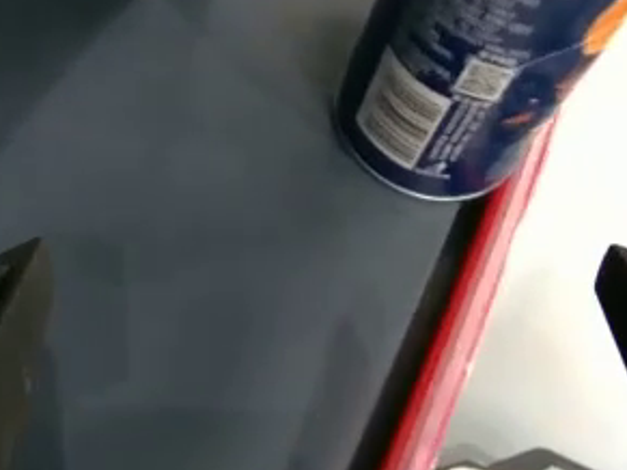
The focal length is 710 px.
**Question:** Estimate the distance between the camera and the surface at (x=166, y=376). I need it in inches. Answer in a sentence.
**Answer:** The distance from the camera to the surface at (x=166, y=376) is 7.2 in.

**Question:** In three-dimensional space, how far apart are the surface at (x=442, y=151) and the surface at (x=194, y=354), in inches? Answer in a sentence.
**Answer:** The surface at (x=194, y=354) lies at a distance from the surface at (x=442, y=151) of about 3.7 in.

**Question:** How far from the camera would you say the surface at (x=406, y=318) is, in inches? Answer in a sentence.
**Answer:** The camera's distance to the surface at (x=406, y=318) comes out to 8.1 in.

